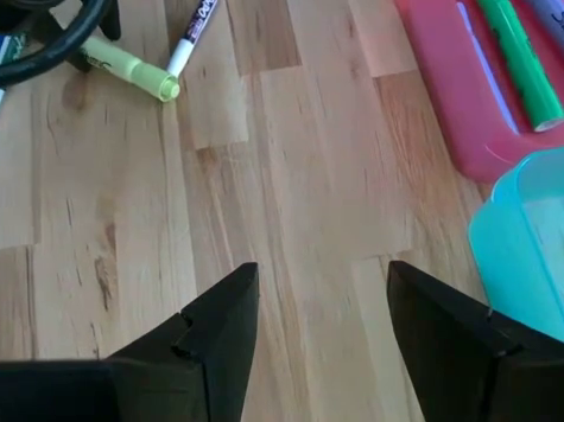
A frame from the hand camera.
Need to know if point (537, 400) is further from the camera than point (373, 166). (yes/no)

No

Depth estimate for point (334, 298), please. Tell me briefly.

Roughly 22 centimeters.

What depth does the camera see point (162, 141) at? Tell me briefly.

25 centimeters, roughly.

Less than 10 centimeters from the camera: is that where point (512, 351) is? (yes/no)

Yes

